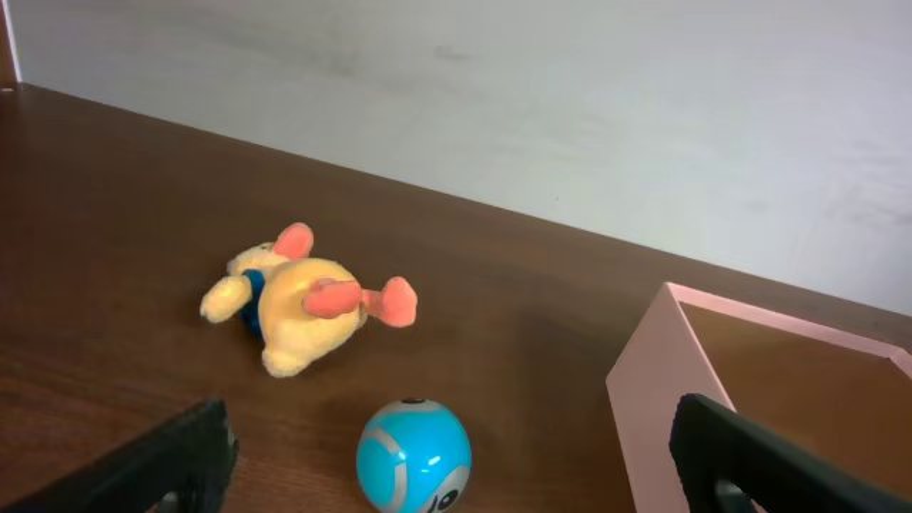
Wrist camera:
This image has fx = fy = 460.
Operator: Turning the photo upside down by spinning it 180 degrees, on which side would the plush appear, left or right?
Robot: right
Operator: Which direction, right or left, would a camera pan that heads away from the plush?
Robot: right
